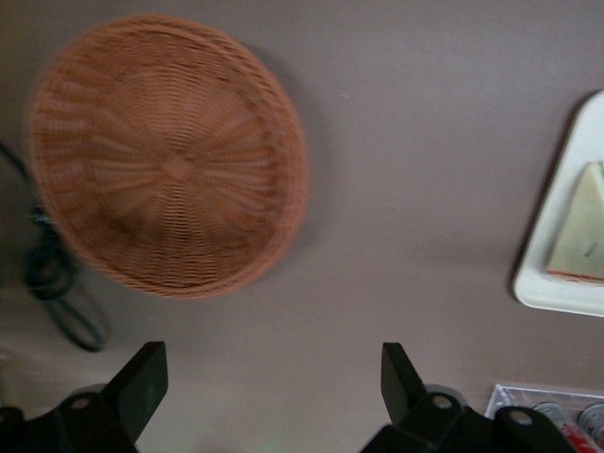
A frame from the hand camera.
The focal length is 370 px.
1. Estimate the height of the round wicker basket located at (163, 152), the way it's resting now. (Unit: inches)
2.3 inches
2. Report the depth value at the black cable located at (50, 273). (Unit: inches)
19.0 inches
